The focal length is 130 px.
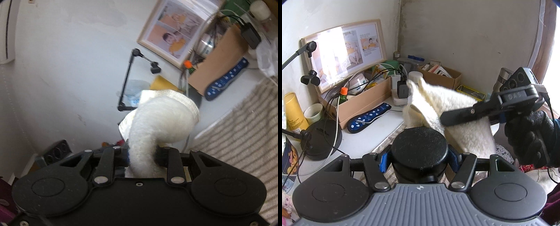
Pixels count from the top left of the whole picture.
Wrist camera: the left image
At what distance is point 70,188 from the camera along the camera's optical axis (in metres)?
0.043

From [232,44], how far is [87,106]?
89.9 cm

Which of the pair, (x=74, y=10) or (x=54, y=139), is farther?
(x=54, y=139)

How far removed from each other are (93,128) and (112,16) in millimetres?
839

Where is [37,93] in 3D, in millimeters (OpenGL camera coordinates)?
(-974, 190, -930)

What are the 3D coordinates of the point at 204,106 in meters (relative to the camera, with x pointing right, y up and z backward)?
(0.220, 0.021, -0.401)

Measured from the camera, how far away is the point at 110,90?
2.417 ft

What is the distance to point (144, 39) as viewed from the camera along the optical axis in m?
0.502

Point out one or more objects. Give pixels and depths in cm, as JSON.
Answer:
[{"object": "striped towel", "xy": [243, 139], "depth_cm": 20.3}]

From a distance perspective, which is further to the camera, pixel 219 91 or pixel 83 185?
pixel 219 91

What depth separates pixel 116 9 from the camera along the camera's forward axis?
43.8cm

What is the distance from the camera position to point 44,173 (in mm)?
48

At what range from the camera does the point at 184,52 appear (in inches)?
18.17

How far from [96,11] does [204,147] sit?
71.3cm

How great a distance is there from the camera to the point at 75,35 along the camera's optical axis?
55.4 cm

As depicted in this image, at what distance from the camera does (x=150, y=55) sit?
0.558m

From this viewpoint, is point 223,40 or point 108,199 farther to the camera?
point 223,40

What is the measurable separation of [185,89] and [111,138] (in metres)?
0.727
